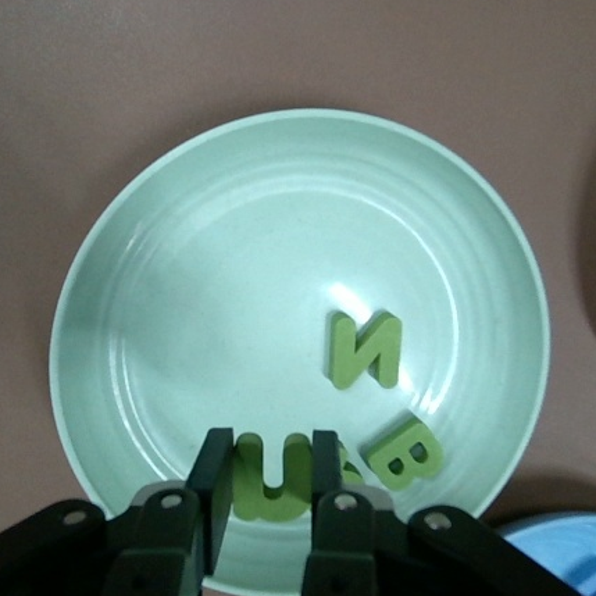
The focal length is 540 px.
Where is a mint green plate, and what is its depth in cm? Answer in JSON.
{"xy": [134, 268], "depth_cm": 20.7}
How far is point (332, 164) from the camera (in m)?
0.214
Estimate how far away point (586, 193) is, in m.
0.250
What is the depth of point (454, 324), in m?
0.241
